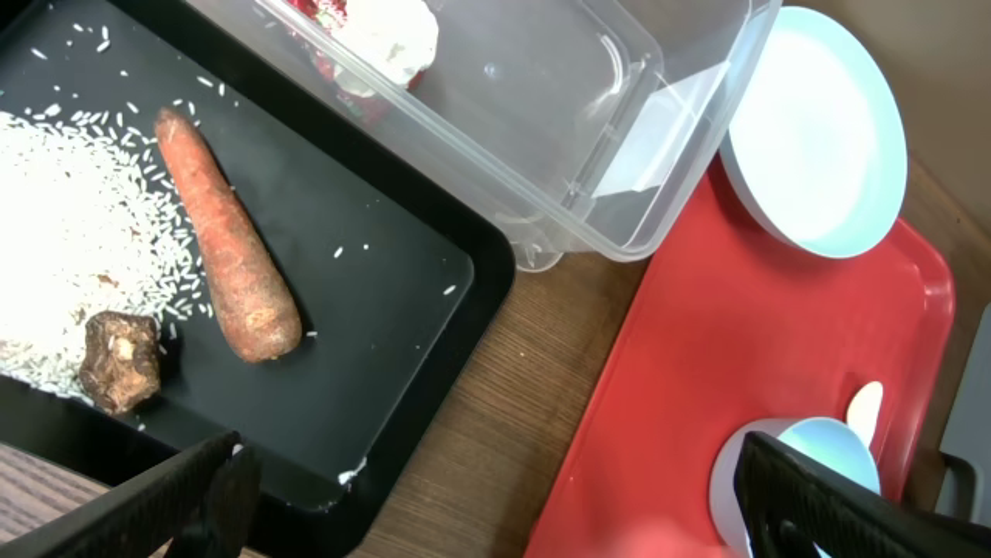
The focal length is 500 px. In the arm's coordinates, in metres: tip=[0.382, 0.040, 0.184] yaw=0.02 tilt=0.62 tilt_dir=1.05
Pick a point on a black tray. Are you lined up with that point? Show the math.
Black tray: pixel (329, 408)
Spot straight below the gripper: (371, 361)
Gap right in the picture ≈ -0.023 m
Gap up in the picture ≈ -0.026 m
Picture right, in the arm's axes = (cos(yaw), sin(yaw)) = (cos(0.02), sin(0.02)) = (1.000, 0.020)
Picture up, in the arm's axes = (-sin(yaw), cos(yaw)) = (-0.020, 1.000)
Move = gap right · picture right + gap up · picture up = -0.023 · (1.000, 0.020) + (-0.026) · (-0.020, 1.000) = (-0.022, -0.026) m
Goal = tip + move = (0.382, 0.040) + (-0.022, -0.026) = (0.360, 0.014) m
Distance to move = √((-0.022)² + (-0.026)²) = 0.034 m
Lined up (within 0.02 m)? 0.034 ≥ 0.02, so no
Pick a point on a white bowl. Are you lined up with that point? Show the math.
White bowl: pixel (813, 154)
Spot straight below the gripper: (371, 361)
Gap right in the picture ≈ 0.328 m
Gap up in the picture ≈ 0.152 m
Picture right, in the arm's axes = (cos(yaw), sin(yaw)) = (cos(0.02), sin(0.02)) = (1.000, 0.020)
Picture up, in the arm's axes = (-sin(yaw), cos(yaw)) = (-0.020, 1.000)
Move = gap right · picture right + gap up · picture up = 0.328 · (1.000, 0.020) + 0.152 · (-0.020, 1.000) = (0.325, 0.159) m
Goal = tip + move = (0.382, 0.040) + (0.325, 0.159) = (0.707, 0.199) m
Distance to move = √(0.325² + 0.159²) = 0.362 m
Lined up (within 0.02 m)? 0.362 ≥ 0.02, so no
